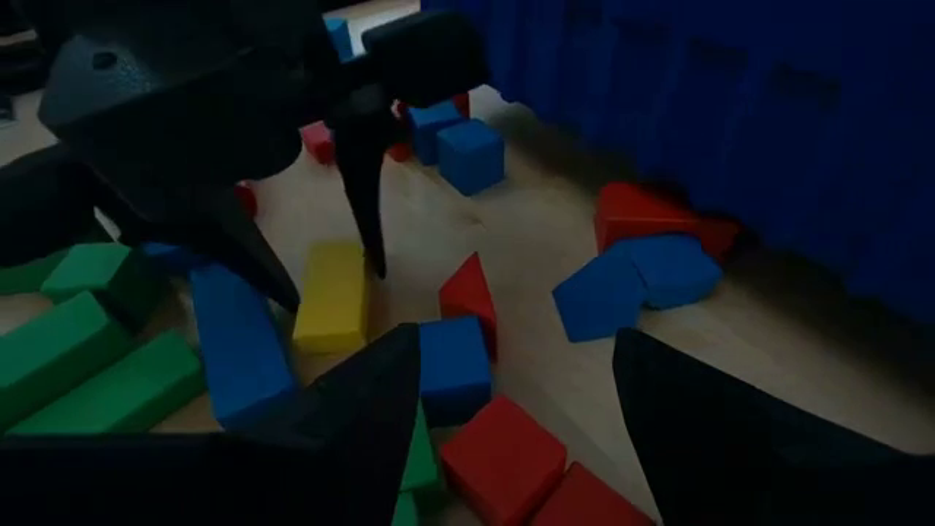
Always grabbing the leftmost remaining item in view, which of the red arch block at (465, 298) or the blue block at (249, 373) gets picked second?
the red arch block
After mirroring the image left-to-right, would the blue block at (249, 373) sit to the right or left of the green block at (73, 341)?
left
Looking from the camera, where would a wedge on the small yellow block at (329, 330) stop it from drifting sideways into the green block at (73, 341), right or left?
left
